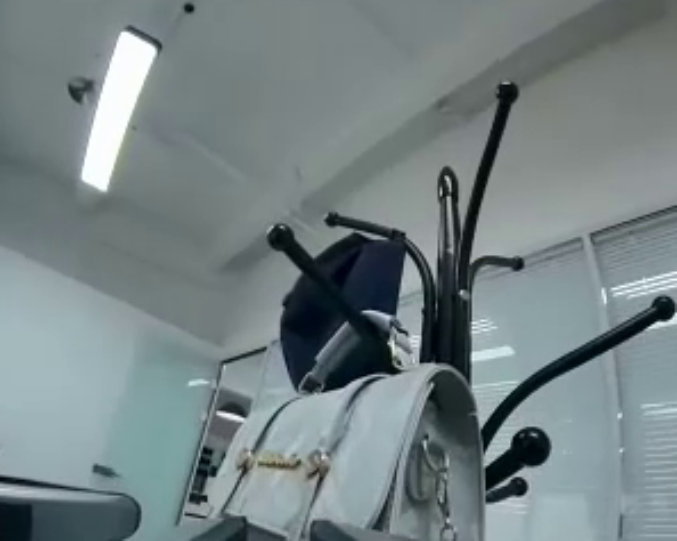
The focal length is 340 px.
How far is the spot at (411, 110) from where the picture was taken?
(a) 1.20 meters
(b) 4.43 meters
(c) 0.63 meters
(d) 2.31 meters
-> d
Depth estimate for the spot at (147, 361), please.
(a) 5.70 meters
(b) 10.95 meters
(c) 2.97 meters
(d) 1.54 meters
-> c
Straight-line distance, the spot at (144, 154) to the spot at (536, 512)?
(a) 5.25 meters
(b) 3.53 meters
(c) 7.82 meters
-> b
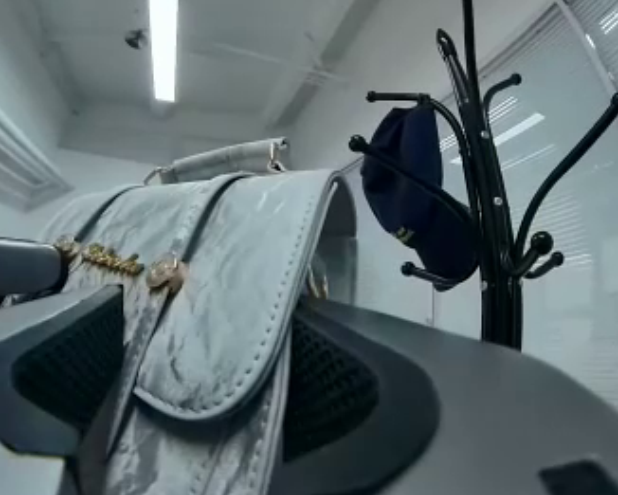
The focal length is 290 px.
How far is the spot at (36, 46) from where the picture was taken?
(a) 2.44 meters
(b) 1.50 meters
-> b
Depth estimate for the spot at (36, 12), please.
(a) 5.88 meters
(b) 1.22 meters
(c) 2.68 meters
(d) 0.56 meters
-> b
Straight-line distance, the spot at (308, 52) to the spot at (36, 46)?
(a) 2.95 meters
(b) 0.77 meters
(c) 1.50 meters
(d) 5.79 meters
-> a
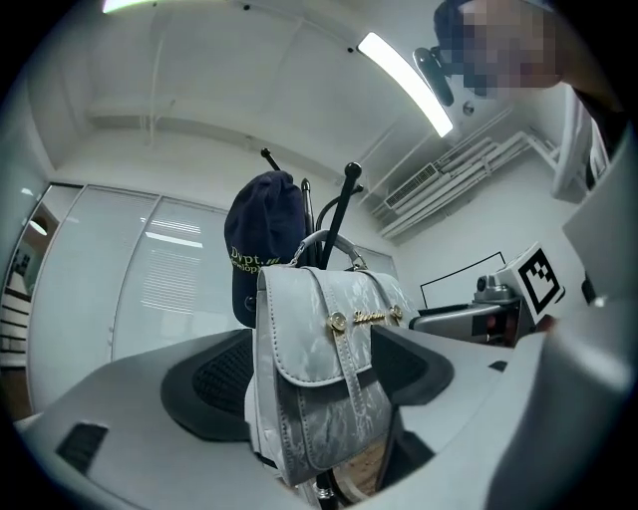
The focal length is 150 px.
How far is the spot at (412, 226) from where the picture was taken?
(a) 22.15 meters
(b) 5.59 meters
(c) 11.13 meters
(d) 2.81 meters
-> d
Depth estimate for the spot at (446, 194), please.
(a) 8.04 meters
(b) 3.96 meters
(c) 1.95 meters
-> c
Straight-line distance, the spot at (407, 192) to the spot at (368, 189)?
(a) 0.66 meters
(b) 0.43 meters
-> a
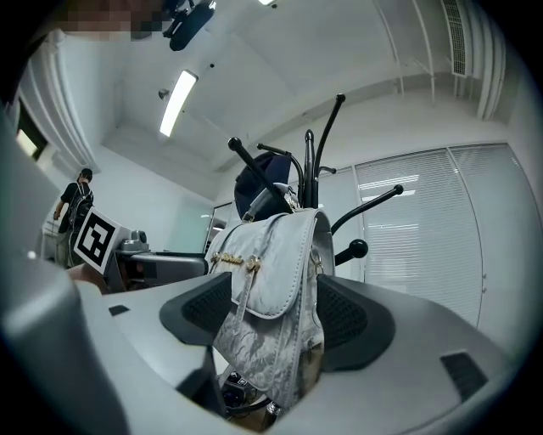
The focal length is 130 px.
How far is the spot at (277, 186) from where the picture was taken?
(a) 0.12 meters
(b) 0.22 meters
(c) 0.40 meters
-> b
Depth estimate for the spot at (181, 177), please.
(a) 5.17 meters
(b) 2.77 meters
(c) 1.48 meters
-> b
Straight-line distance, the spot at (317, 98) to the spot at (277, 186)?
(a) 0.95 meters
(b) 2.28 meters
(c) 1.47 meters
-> b
